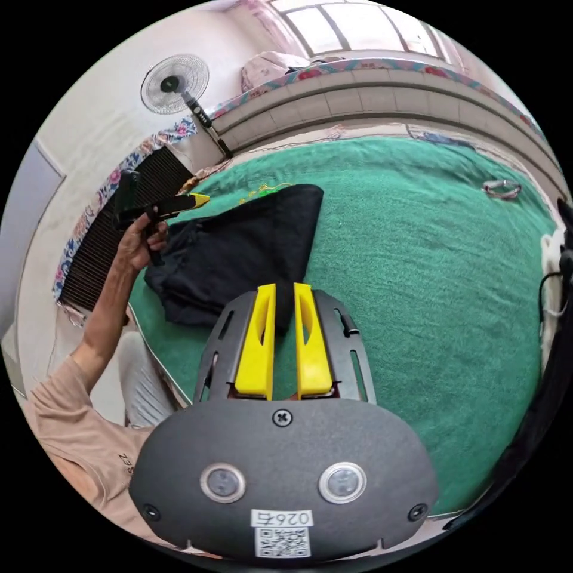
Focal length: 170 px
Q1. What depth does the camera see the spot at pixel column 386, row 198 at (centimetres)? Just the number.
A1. 26.7

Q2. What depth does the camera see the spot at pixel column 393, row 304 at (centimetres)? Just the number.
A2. 19.9

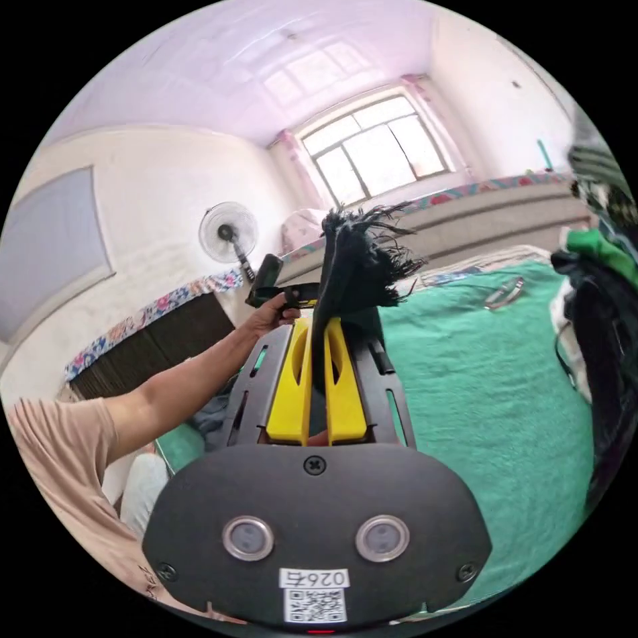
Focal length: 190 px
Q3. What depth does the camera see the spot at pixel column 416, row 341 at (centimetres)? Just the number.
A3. 44.4

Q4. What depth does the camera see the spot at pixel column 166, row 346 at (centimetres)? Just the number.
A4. 116.6

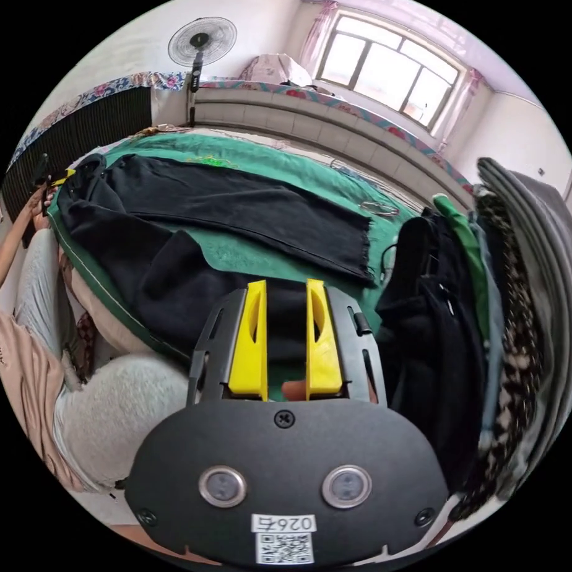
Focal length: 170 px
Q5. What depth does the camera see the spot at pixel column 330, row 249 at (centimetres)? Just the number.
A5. 39.6

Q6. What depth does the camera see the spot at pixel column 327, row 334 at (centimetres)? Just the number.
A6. 7.9

